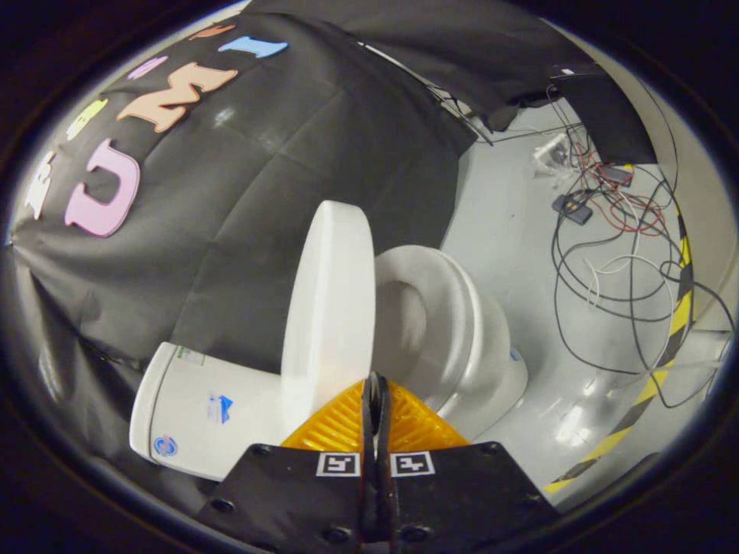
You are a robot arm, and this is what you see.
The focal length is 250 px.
| the black cloth wall @ (250, 192) to the bowl @ (496, 377) straight line | 70.0cm |
| the point at (180, 198) to the tank @ (204, 408) depth separation | 18.2cm |
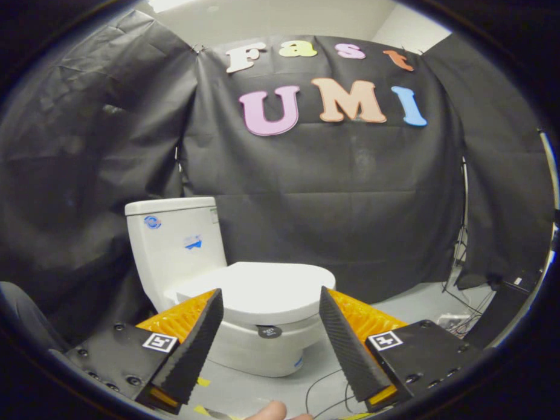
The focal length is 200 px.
| the point at (191, 184) to the point at (209, 226) straight line | 35.3cm |
| the point at (260, 233) to the point at (194, 210) depth separation | 25.0cm |
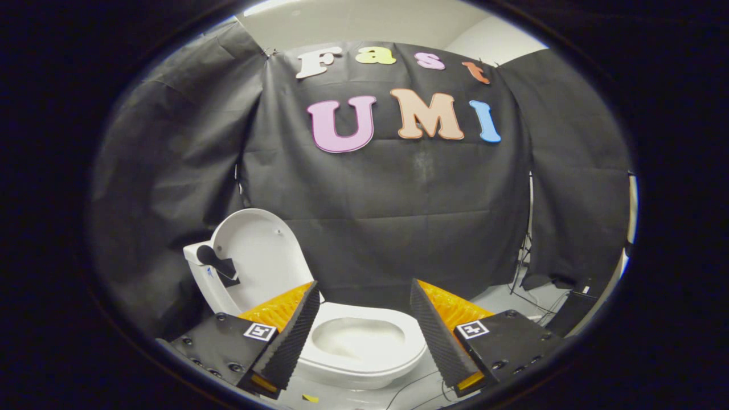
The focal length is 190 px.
| the point at (334, 245) to the point at (374, 190) straight line | 31.9cm |
